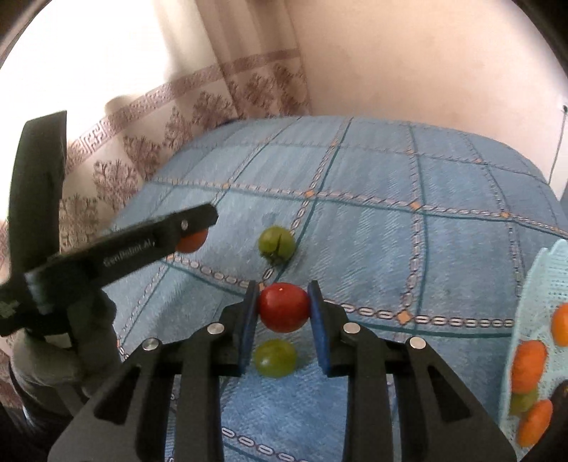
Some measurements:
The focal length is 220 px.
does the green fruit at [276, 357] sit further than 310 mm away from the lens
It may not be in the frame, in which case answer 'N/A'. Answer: nope
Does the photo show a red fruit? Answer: yep
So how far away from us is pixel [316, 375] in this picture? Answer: 131 mm
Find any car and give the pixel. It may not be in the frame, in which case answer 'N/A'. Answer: N/A
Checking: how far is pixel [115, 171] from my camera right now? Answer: 345 mm
